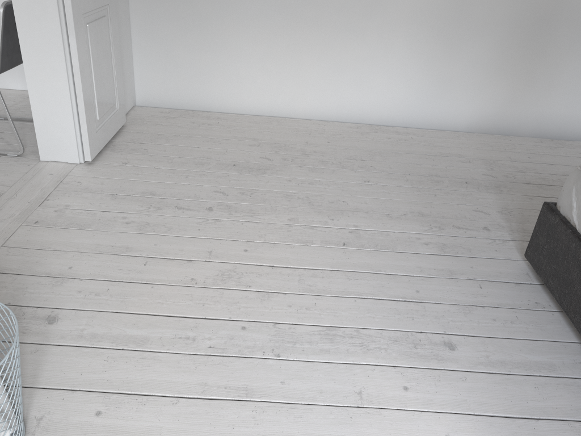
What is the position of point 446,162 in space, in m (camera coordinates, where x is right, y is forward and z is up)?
(1.01, 3.25, 0.35)

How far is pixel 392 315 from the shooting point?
1.89 m

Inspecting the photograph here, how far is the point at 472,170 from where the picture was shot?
10.4 feet

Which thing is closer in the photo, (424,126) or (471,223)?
(471,223)

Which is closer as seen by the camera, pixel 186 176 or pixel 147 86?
pixel 186 176

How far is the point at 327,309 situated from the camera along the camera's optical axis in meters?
1.89

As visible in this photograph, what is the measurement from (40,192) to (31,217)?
0.79 ft

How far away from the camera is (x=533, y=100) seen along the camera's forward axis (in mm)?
3755

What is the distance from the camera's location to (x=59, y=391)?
57.8 inches

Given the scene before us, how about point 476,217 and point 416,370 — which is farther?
point 476,217

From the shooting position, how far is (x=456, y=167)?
3188 millimetres

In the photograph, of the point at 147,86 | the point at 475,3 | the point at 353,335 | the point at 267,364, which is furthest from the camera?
the point at 147,86

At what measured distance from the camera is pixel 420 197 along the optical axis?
9.12 ft

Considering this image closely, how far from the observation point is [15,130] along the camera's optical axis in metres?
2.75

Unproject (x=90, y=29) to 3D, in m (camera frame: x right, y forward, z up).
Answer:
(-1.05, 2.64, 0.98)

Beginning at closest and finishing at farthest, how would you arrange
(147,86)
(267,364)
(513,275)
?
(267,364) → (513,275) → (147,86)

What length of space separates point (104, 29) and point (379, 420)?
98.9 inches

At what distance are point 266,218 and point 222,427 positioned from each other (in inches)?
46.6

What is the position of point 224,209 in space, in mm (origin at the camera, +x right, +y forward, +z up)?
(-326, 2482, 32)

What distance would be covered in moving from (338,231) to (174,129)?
5.12ft

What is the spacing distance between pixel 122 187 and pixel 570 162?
2904 millimetres

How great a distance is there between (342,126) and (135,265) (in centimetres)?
214

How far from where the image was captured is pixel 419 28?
351 centimetres
